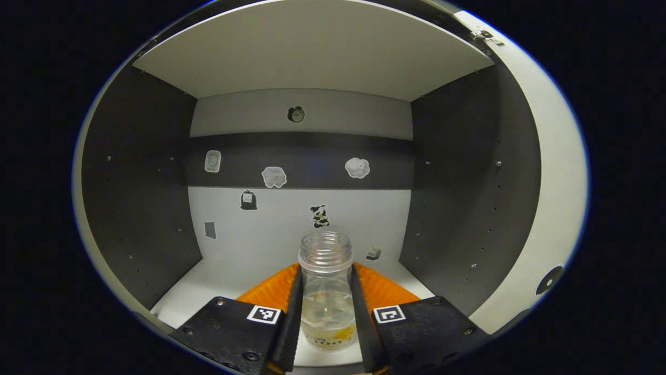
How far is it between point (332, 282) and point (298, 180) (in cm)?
23.0

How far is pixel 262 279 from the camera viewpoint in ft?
0.95

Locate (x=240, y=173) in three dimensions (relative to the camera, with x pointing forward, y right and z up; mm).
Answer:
(298, -175, 30)

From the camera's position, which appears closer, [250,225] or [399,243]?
[250,225]

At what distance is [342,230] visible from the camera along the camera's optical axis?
0.33 m

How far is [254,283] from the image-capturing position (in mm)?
269

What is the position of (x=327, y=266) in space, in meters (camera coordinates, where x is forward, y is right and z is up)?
(0.120, -0.004, -0.068)

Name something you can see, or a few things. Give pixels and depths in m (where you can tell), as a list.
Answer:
- back wall [274,177]: 0.308 m
- white cabinet floor [197,294]
- shelf [312,49]

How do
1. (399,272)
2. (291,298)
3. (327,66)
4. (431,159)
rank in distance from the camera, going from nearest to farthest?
(291,298), (327,66), (431,159), (399,272)

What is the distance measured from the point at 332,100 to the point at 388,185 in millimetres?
224

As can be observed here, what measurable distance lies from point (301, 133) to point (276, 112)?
0.235 ft

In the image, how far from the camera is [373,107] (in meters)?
0.32

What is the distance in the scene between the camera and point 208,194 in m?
0.29

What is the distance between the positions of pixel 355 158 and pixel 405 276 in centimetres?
30.1

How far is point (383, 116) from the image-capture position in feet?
1.06

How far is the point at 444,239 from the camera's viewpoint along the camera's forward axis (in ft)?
0.76

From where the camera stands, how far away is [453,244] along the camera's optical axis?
20.9 cm

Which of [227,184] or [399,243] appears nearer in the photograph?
[227,184]
